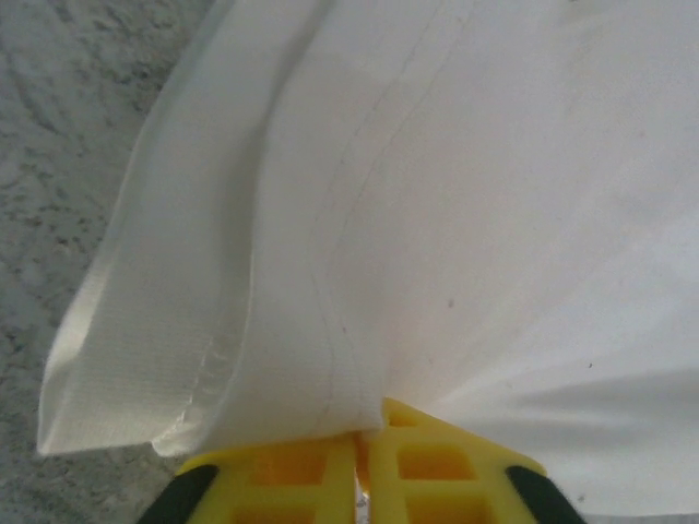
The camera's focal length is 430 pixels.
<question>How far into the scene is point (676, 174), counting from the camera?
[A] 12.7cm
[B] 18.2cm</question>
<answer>A</answer>
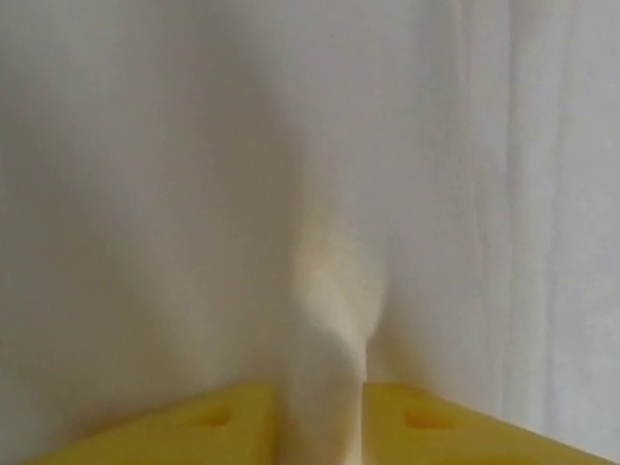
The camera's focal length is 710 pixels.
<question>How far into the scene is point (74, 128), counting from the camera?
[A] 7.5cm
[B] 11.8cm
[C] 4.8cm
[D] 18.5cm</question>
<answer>A</answer>
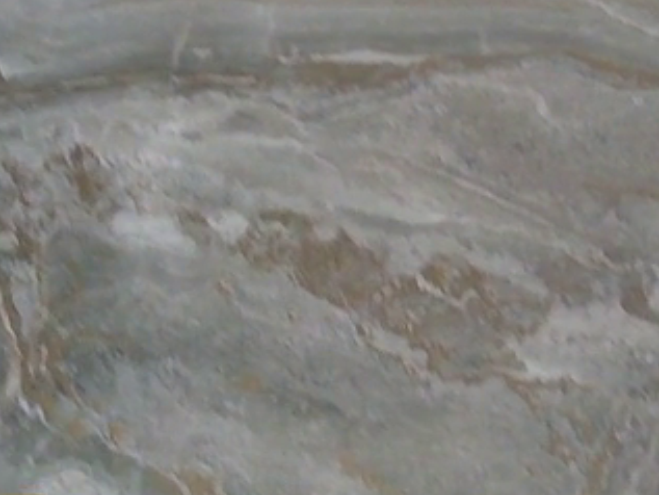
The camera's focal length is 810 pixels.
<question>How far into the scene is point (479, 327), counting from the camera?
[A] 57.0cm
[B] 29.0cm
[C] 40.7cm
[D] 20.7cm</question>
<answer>B</answer>
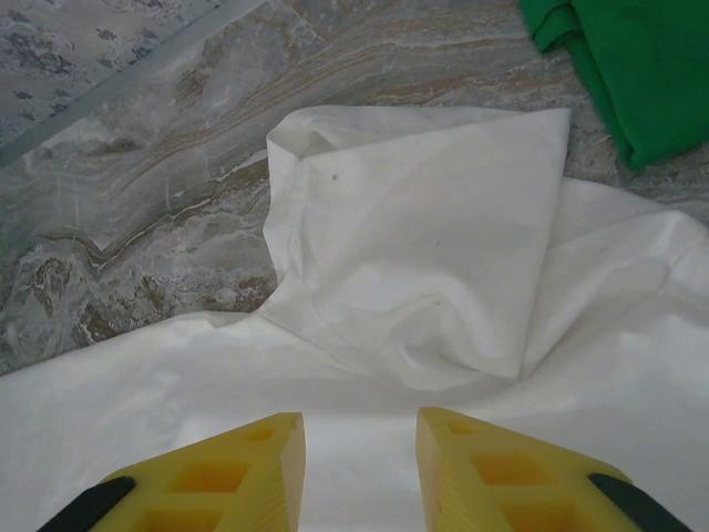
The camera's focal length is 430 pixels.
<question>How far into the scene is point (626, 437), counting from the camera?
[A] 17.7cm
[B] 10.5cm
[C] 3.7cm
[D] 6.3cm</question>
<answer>A</answer>
